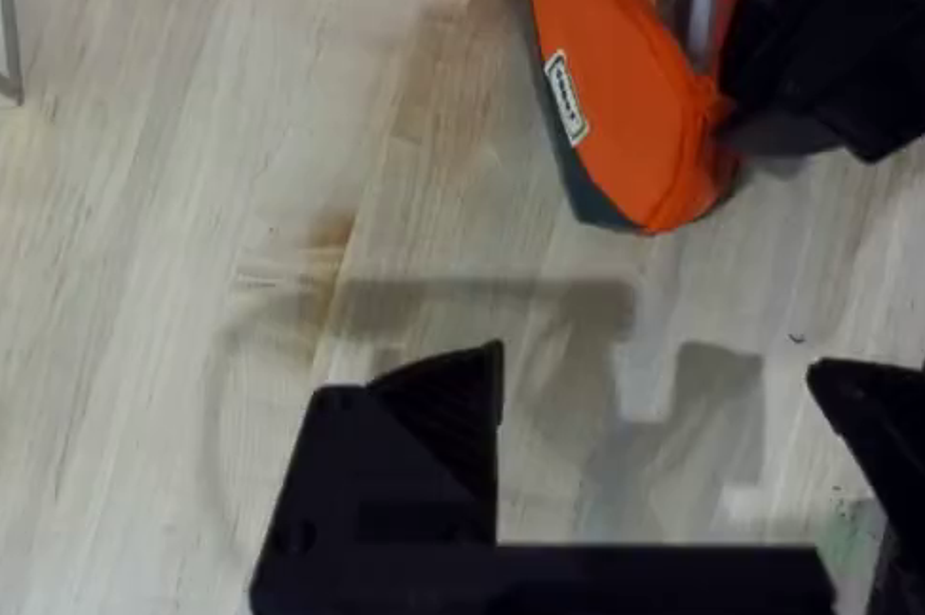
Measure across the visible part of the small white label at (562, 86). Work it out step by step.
Physical span ~ 3.6 cm
Opposite edges: (552, 56), (581, 141)
Span in pixels = sqrt((581 - 552)**2 + (141 - 56)**2) = 90 px
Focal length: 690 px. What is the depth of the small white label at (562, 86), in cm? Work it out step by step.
Depth = focal length * physical span / span in pixels = 690 * 3.6 / 90 = 27.6 cm
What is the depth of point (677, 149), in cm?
25.9
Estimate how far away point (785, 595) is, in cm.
9.5
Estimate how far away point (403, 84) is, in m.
0.329
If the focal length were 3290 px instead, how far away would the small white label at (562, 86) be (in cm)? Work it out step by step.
Depth = focal length * physical span / span in pixels = 3290 * 3.6 / 90 = 131.6 cm
